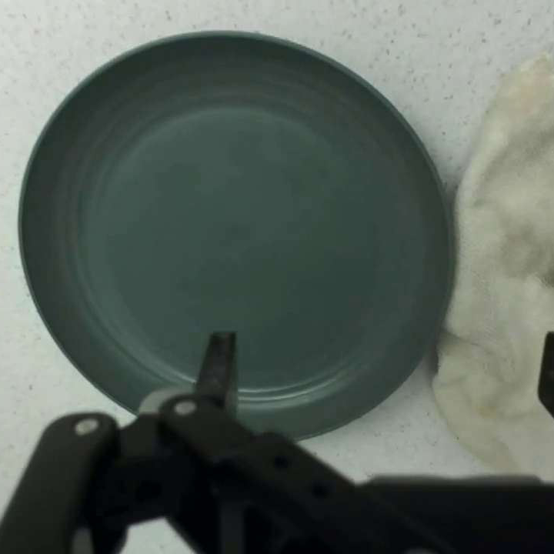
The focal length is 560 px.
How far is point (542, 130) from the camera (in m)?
0.298
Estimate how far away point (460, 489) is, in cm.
9.4
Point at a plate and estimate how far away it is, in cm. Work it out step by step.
Position in the image: (235, 202)
Opposite edges: (22, 194), (453, 265)
Span in pixels = √((453 - 22)² + (265 - 194)²) = 437 px
Physical span ≈ 25.6 cm
Depth = focal length × physical span / span in pixels = 560 × 25.6 / 437 = 32.8 cm
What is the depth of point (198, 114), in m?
0.324
